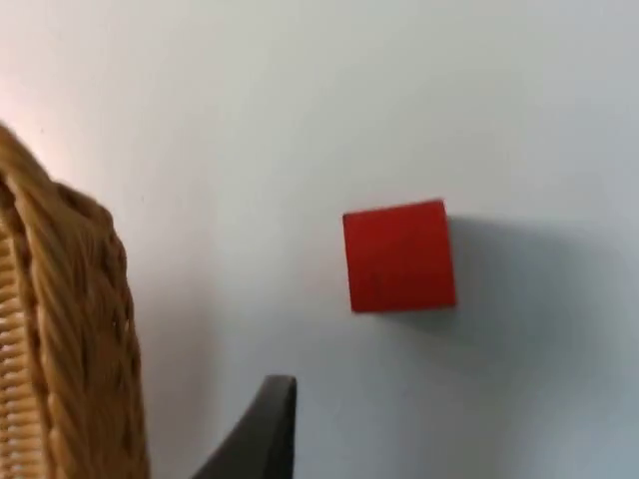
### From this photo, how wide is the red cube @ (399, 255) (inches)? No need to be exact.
2 inches

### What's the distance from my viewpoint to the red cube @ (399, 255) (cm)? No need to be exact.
29 centimetres

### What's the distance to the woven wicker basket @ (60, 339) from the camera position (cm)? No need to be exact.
20 centimetres

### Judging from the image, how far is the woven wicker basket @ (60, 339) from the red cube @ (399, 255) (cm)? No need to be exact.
15 centimetres

